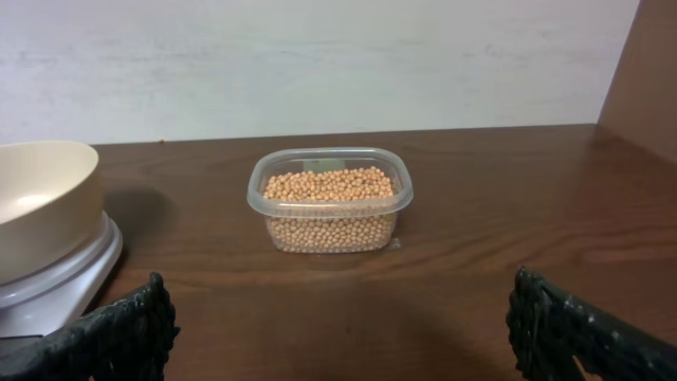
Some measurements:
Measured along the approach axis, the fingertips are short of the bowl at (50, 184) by 24.7 cm.
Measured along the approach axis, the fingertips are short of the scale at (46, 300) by 14.0 cm.
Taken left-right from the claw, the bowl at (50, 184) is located 29.7 cm left.
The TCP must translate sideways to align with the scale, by 23.6 cm left.
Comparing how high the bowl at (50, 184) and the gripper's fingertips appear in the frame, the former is higher.
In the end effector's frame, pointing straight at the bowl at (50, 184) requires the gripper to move down.
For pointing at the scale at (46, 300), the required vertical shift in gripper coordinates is down.
